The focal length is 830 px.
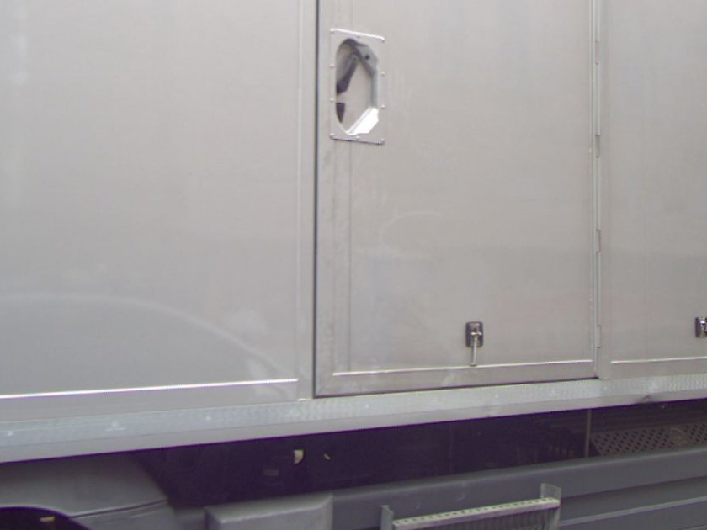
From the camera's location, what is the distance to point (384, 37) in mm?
2304

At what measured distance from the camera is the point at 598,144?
9.14ft

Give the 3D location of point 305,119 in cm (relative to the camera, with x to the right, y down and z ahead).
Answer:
(-13, -37, 219)

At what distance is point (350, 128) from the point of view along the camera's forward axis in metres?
2.30

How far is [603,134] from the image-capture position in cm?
283

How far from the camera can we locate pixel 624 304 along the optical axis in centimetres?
277

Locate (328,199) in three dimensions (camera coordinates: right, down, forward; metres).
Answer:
(-0.07, -0.17, 2.22)

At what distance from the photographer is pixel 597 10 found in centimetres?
276

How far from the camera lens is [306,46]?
7.19ft

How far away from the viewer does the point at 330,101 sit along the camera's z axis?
226cm

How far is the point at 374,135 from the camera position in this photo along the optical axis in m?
2.34
